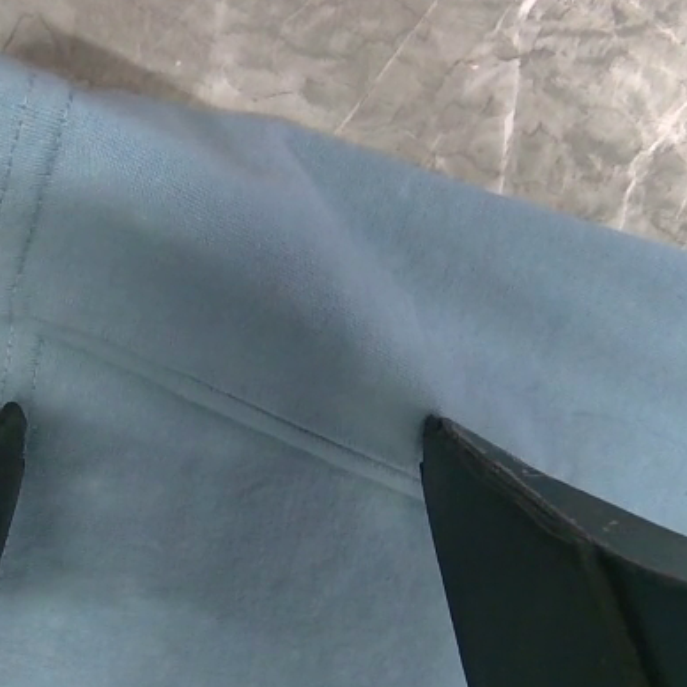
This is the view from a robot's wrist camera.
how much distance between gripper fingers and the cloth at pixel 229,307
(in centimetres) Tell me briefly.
Measured from the fingertips, the cloth at pixel 229,307 is 2.6 cm away.
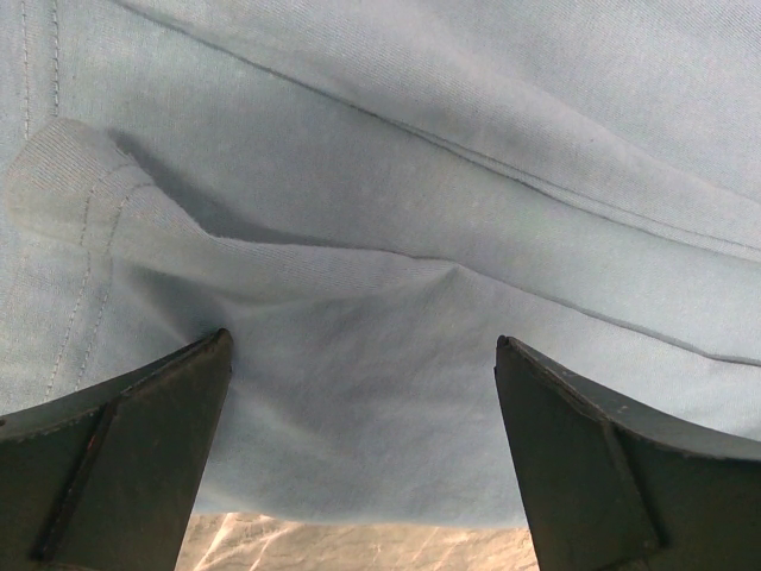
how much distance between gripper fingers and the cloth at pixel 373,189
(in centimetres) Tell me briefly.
Measured from the fingertips, the cloth at pixel 373,189 is 5.0 cm away.
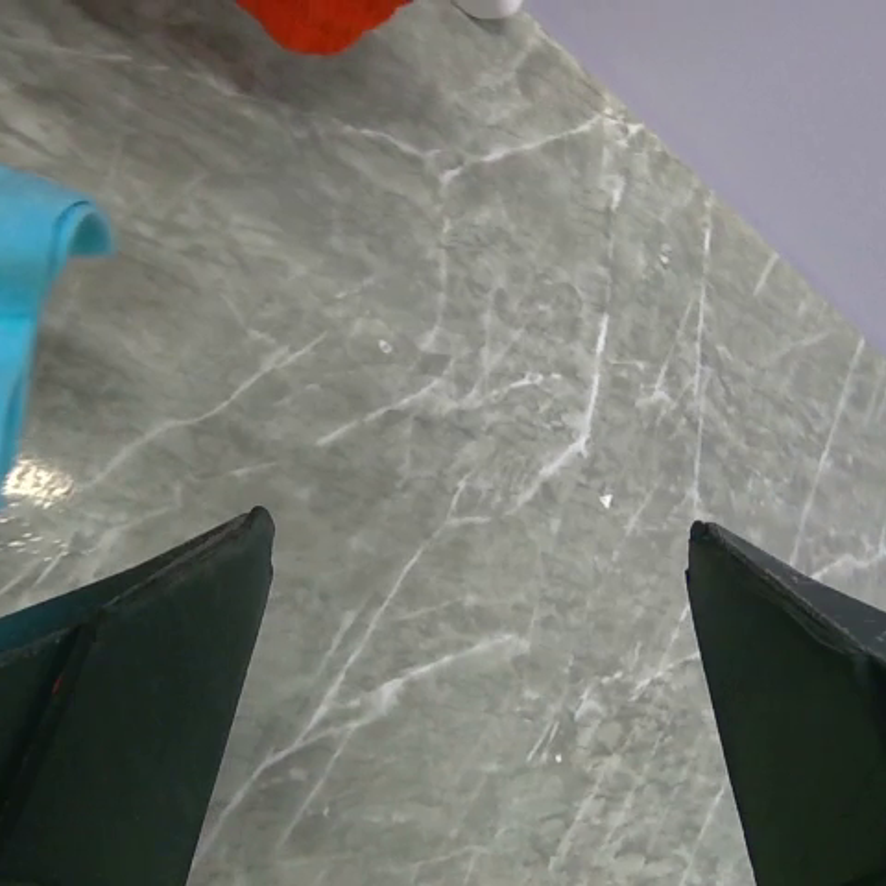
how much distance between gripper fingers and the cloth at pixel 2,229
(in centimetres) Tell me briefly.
Measured from the fingertips, the cloth at pixel 2,229 is 16.1 cm away.
